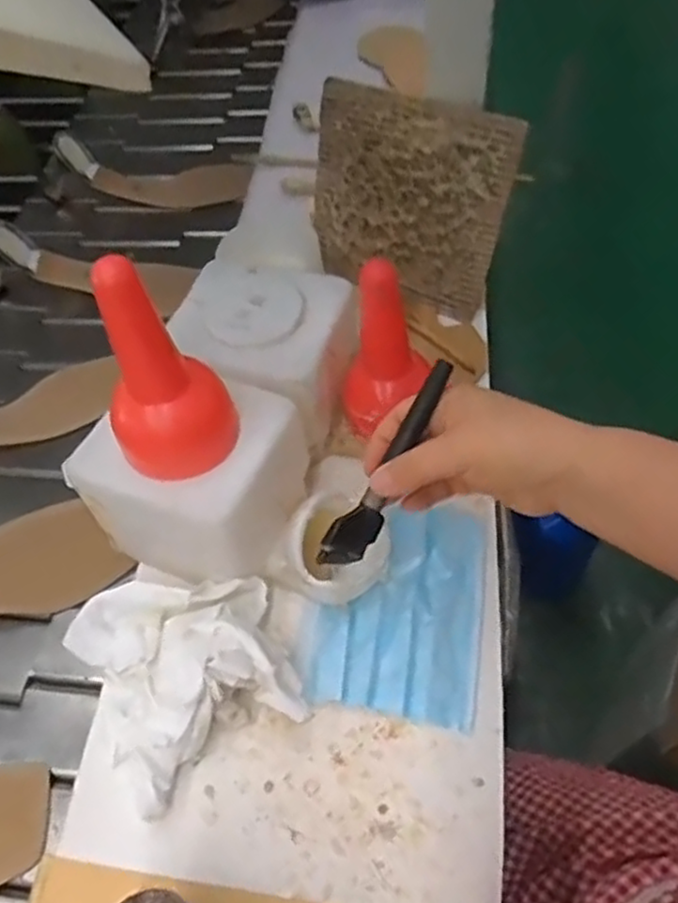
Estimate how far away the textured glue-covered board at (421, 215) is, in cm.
59.0
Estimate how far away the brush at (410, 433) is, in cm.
41.6
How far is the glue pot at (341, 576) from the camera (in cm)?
46.6
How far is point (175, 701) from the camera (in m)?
0.412
